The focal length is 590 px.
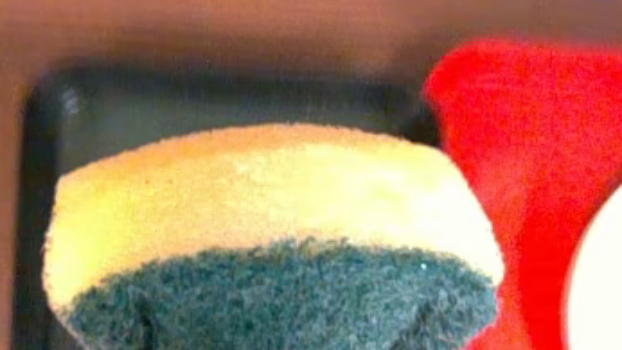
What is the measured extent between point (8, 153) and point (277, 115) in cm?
13.4

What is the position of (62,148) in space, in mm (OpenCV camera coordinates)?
(-120, -13, 275)

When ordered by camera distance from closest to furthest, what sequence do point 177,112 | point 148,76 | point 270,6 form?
point 148,76 → point 177,112 → point 270,6

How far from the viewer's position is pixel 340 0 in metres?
0.324

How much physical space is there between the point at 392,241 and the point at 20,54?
27.5 cm

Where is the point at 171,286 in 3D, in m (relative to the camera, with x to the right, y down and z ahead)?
(-0.016, 0.013, 0.065)

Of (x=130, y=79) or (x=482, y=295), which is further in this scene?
(x=130, y=79)

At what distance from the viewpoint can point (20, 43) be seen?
11.26 inches

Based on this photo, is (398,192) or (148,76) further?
(148,76)

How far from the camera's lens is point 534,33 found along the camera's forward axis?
0.344 metres

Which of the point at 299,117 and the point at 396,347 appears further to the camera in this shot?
the point at 299,117

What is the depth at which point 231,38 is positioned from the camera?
30.8 cm

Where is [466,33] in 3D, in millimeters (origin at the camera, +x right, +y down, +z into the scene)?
(86, -79, 336)

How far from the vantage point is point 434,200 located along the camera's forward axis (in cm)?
7.3

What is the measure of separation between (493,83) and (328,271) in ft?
0.937

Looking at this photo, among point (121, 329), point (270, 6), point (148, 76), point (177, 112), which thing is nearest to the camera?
point (121, 329)

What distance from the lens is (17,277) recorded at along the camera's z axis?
235 millimetres

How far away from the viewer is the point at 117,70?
0.264 metres

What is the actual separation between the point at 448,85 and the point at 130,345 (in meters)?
0.275

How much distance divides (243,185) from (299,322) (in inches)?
0.69

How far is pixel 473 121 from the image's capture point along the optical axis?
32.3 centimetres

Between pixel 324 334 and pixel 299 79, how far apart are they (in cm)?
21.6

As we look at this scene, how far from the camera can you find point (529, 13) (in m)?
0.346
